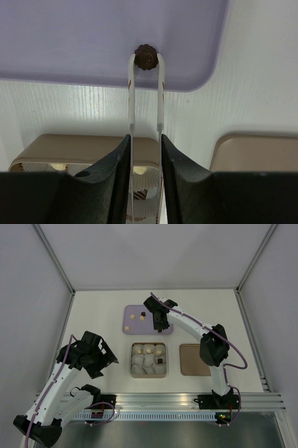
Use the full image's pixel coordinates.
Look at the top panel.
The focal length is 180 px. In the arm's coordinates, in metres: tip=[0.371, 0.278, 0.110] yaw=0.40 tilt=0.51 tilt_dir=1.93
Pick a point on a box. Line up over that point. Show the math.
Box: at (70, 145)
Going straight down, the gripper lands at: (145, 102)
Error right in the image ≈ -0.097 m
Error up in the image ≈ -0.049 m
Image right, in the arm's axes = (cos(yaw), sin(yaw)) = (cos(0.40), sin(0.40)) = (0.921, 0.389)
Image up, in the arm's axes = (-sin(yaw), cos(yaw)) = (-0.389, 0.921)
Move = error right * image right + error up * image up = -0.097 * (0.921, 0.389) + (-0.049) * (-0.389, 0.921) = (-0.070, -0.083) m
Target = tip + move = (0.371, 0.278) + (-0.070, -0.083) = (0.301, 0.195) m
Length of the move = sqrt((-0.070)^2 + (-0.083)^2) = 0.109 m
Lined up to begin with (within 0.02 m)? 0.109 >= 0.02, so no
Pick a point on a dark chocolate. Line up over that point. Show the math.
Dark chocolate: at (146, 55)
Going straight down, the gripper lands at: (145, 102)
Error right in the image ≈ 0.002 m
Error up in the image ≈ 0.060 m
Image right, in the arm's axes = (cos(yaw), sin(yaw)) = (cos(0.40), sin(0.40)) = (0.921, 0.389)
Image up, in the arm's axes = (-sin(yaw), cos(yaw)) = (-0.389, 0.921)
Move = error right * image right + error up * image up = 0.002 * (0.921, 0.389) + 0.060 * (-0.389, 0.921) = (-0.021, 0.056) m
Target = tip + move = (0.371, 0.278) + (-0.021, 0.056) = (0.350, 0.334) m
Length of the move = sqrt((-0.021)^2 + 0.056^2) = 0.060 m
Lined up to begin with (within 0.02 m)? 0.060 >= 0.02, so no
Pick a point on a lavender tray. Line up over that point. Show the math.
Lavender tray: at (70, 37)
Going straight down, the gripper lands at: (145, 102)
Error right in the image ≈ -0.084 m
Error up in the image ≈ 0.080 m
Image right, in the arm's axes = (cos(yaw), sin(yaw)) = (cos(0.40), sin(0.40)) = (0.921, 0.389)
Image up, in the arm's axes = (-sin(yaw), cos(yaw)) = (-0.389, 0.921)
Move = error right * image right + error up * image up = -0.084 * (0.921, 0.389) + 0.080 * (-0.389, 0.921) = (-0.108, 0.041) m
Target = tip + move = (0.371, 0.278) + (-0.108, 0.041) = (0.263, 0.319) m
Length of the move = sqrt((-0.108)^2 + 0.041^2) = 0.116 m
Lined up to begin with (within 0.02 m)? 0.116 >= 0.02, so no
